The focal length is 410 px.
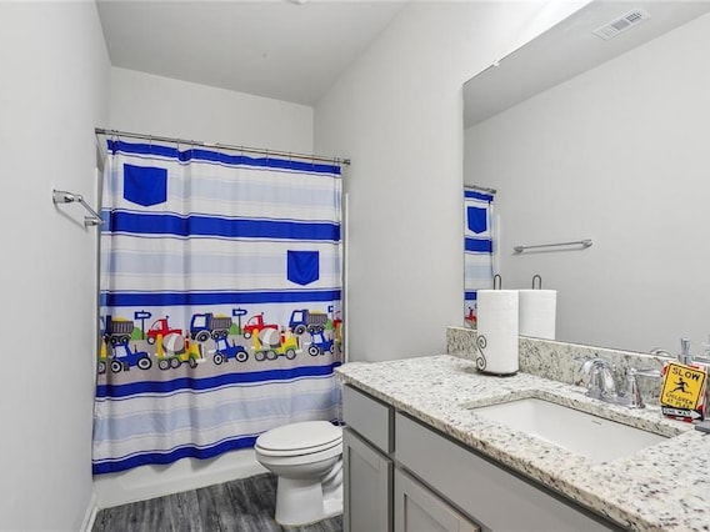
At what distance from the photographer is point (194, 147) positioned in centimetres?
240

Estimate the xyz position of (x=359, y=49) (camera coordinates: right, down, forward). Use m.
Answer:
(0.03, -1.33, 2.51)

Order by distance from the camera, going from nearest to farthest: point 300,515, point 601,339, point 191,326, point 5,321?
1. point 5,321
2. point 601,339
3. point 300,515
4. point 191,326

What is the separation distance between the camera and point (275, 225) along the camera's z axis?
2.53 m

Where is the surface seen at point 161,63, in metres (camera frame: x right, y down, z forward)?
(-1.25, -1.32, 2.71)

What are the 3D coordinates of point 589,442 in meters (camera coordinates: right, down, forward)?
(0.58, 0.44, 1.00)

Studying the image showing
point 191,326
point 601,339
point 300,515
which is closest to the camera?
point 601,339

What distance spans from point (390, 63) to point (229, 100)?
1441mm

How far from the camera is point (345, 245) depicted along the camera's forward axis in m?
2.78

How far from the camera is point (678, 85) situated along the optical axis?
3.26ft

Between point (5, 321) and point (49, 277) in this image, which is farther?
point (49, 277)

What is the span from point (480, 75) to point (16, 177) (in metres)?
1.53

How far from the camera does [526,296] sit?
1.41 meters

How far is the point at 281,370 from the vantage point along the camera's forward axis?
8.21ft

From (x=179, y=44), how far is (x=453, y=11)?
1.66 meters

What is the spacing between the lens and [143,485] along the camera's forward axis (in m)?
2.25

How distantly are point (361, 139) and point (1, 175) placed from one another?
1889mm

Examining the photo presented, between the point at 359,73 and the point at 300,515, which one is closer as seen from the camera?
the point at 300,515

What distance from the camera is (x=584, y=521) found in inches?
25.1

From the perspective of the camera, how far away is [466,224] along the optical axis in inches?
66.6

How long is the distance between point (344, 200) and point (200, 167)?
3.01 ft

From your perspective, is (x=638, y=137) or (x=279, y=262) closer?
(x=638, y=137)

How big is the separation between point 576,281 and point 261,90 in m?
2.68
